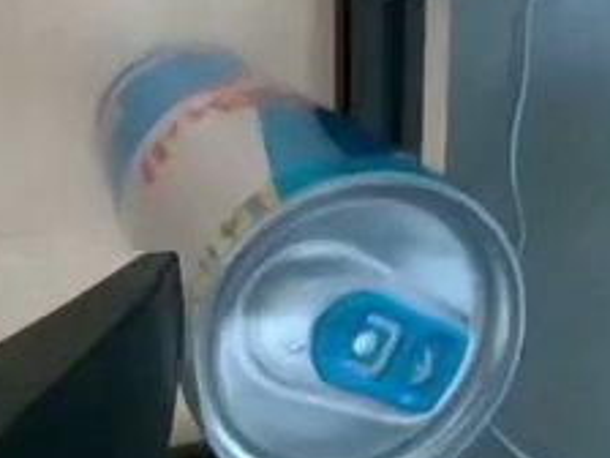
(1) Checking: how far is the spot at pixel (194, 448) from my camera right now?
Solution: About 28 cm.
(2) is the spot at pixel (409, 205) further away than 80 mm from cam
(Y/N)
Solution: Y.
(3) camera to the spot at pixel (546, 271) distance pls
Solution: About 135 cm.
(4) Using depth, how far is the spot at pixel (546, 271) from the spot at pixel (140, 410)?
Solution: About 131 cm.
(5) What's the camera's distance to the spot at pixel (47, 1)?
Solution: About 23 cm.
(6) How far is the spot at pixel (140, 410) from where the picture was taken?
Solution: About 9 cm.
